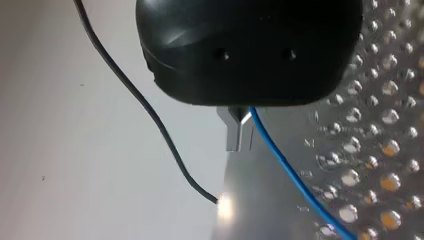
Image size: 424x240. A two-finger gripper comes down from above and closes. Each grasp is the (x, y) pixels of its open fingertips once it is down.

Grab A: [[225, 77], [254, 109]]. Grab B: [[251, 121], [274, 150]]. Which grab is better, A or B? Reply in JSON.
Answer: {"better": "B", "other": "misses"}

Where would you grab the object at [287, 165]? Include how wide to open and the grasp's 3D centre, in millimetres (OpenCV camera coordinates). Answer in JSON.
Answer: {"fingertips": [[253, 108], [318, 216]], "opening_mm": 78, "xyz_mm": [40, 16, 182]}

